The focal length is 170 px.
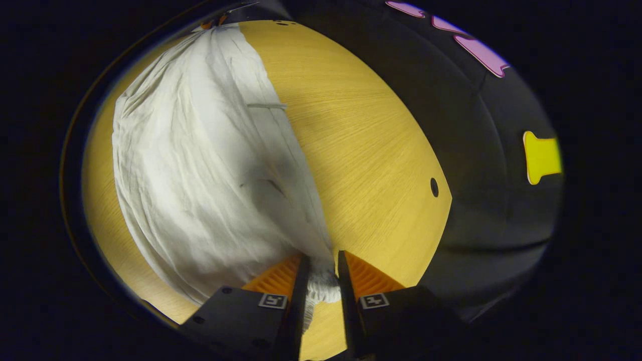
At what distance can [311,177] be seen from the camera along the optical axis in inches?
6.42

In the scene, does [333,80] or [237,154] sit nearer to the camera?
[237,154]

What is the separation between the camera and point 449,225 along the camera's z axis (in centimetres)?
44.0

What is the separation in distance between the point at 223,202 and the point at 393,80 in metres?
0.563

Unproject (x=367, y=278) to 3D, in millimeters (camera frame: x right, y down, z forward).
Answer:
(31, 72, 89)

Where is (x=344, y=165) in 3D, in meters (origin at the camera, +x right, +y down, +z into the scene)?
(0.028, -0.028, 0.200)

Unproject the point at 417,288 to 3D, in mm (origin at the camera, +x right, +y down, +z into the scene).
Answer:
(53, 66, 60)

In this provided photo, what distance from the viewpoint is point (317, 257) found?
0.128 metres

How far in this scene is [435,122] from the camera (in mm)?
370

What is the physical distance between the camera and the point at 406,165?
0.923ft

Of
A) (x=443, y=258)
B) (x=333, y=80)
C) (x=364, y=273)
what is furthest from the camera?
(x=443, y=258)

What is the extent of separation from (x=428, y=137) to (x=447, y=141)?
0.071 metres

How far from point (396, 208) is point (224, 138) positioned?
0.821 feet

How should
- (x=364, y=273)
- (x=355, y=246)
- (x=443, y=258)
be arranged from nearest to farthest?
1. (x=364, y=273)
2. (x=355, y=246)
3. (x=443, y=258)

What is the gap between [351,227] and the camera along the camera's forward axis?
0.181m

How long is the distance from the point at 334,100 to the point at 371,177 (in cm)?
15.5

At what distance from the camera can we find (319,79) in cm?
23.5

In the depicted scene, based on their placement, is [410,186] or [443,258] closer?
[410,186]

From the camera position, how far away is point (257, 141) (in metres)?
0.136

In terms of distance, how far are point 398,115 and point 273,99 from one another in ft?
1.083

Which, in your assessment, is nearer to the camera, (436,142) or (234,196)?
(234,196)

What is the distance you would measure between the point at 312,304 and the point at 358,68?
56.5 cm

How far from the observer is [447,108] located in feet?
0.994
